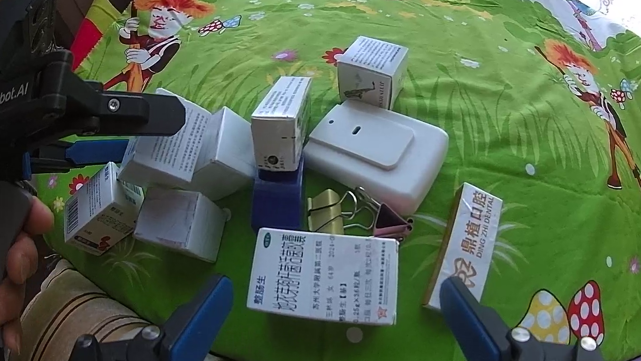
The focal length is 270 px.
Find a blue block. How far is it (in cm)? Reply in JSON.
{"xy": [278, 198], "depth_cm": 14.8}
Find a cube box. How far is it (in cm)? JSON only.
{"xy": [373, 70], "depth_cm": 16.4}
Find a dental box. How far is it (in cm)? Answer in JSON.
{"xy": [465, 247], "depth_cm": 14.1}
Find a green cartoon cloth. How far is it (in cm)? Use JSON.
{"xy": [510, 145], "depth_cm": 18.4}
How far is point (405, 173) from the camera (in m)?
0.149
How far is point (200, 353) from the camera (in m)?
0.074
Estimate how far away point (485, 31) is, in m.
0.251
